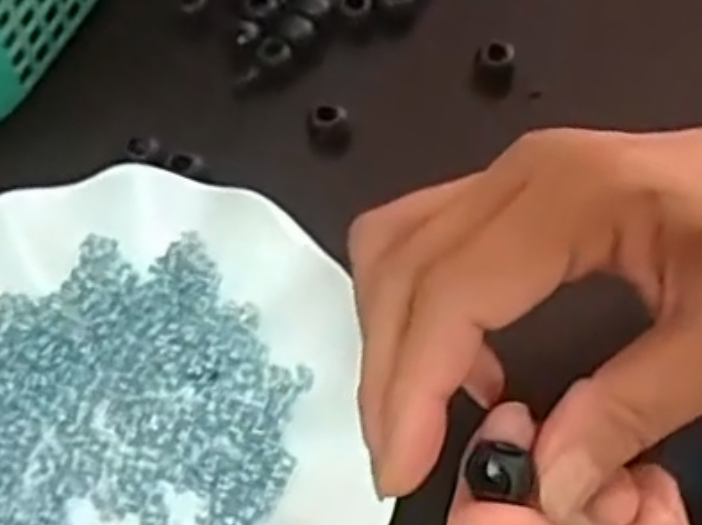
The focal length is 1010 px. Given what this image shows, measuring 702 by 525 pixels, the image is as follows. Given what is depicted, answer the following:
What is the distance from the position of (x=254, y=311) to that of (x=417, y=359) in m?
0.135

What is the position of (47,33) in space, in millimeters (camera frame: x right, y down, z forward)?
(-116, -88, 394)

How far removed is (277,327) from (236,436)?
4.0 cm

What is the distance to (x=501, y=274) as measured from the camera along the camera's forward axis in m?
0.221

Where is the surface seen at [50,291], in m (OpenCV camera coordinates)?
(-0.107, 0.011, 0.365)

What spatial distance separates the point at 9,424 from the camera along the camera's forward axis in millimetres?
345

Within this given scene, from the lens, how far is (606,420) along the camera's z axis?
227 millimetres

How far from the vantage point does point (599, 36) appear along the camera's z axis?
0.478 m

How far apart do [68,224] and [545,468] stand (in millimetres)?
211

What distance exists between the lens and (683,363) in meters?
0.227

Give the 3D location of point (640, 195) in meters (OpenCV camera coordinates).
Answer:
(0.064, -0.015, 0.220)

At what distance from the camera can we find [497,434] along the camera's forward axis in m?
0.234

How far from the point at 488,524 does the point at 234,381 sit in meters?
0.148

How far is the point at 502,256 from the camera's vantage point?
22.1cm

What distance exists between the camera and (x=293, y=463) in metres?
0.331

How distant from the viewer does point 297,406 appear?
1.112 feet
